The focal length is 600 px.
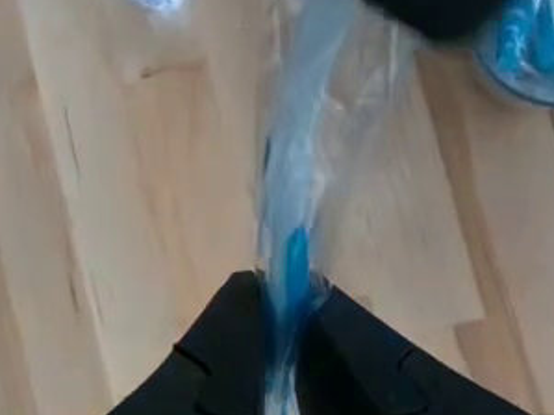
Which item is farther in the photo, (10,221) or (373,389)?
(10,221)

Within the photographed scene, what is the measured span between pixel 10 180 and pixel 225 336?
0.261 m

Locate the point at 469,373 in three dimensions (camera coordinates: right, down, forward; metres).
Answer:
(0.079, 0.068, 0.255)

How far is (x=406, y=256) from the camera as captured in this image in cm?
25.9

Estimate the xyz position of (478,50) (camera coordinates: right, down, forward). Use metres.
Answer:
(0.073, -0.057, 0.224)

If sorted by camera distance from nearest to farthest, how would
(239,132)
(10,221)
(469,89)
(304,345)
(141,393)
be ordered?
(141,393) < (304,345) < (469,89) < (239,132) < (10,221)

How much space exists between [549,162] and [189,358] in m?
0.213

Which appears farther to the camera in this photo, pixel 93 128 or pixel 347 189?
pixel 93 128

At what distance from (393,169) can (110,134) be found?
0.443 feet

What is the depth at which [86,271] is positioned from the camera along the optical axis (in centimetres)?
29.4

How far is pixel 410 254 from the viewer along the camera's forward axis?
0.259m

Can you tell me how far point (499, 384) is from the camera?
0.827 ft

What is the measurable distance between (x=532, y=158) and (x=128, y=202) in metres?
0.178

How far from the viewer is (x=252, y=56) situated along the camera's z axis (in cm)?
27.2

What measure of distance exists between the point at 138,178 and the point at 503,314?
171 mm

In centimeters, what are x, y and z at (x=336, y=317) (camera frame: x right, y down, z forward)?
(0.8, 1.5, 8.6)

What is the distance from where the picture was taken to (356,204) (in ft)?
0.864

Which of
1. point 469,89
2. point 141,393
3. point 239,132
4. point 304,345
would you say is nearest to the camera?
point 141,393

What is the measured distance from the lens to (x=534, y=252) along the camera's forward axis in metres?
0.248

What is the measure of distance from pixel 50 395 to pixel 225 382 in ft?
0.881

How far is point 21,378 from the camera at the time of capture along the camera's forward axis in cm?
30.3

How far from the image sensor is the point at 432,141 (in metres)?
0.256

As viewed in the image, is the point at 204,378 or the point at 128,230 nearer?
the point at 204,378
